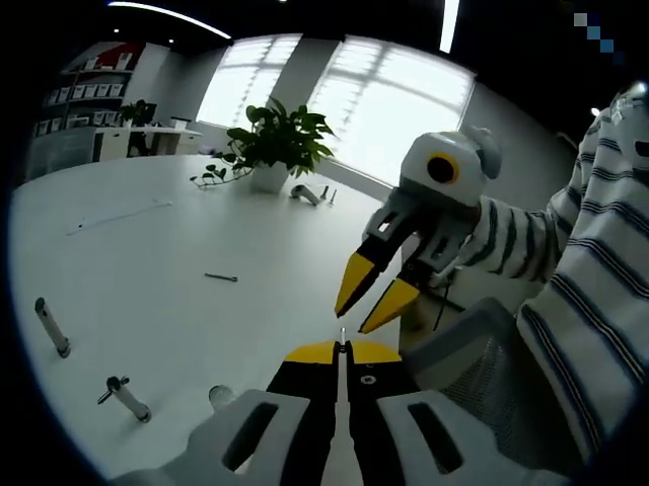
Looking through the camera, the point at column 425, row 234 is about 7 inches away.
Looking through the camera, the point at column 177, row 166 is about 26 inches away.
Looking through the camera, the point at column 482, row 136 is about 5 inches away.
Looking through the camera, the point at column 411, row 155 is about 6 inches away.
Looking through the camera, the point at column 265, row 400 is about 2 inches away.
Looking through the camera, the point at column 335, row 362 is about 3 inches away.
